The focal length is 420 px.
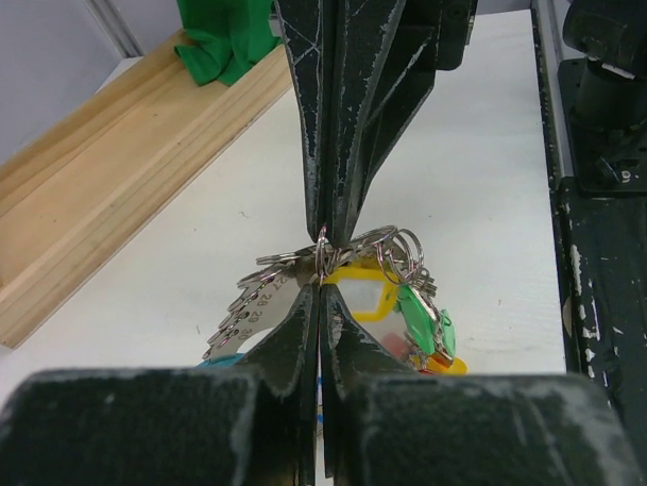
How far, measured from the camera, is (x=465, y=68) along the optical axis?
1.685 feet

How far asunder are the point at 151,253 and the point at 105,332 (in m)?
0.09

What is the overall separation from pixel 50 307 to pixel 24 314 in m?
0.02

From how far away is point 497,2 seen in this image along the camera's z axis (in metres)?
0.61

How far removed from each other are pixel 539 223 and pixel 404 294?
25.4cm

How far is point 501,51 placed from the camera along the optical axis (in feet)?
1.70

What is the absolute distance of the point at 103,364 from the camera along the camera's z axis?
38.9 centimetres

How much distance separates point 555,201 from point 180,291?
1.211ft

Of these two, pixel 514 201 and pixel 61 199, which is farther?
pixel 61 199

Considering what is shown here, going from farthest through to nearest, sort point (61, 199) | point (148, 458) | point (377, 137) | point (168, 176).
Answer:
1. point (61, 199)
2. point (168, 176)
3. point (377, 137)
4. point (148, 458)

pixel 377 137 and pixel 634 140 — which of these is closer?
pixel 377 137

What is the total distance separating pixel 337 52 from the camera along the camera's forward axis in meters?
0.11

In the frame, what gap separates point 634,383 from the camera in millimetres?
275

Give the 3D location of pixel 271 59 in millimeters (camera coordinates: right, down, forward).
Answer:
(-68, -239, 535)

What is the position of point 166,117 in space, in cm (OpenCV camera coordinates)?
(-23.1, -18.4, 60.5)

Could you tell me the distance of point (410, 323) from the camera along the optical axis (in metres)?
0.17

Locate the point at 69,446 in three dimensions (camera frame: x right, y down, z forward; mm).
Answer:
(-19, 15, 30)

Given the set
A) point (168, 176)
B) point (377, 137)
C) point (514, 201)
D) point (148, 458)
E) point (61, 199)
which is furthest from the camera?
point (61, 199)

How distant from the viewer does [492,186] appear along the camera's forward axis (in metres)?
0.40

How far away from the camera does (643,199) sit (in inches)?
13.68

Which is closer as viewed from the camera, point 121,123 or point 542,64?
point 542,64

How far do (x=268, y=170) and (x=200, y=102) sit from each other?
202 mm

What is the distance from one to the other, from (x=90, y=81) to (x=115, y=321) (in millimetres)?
545
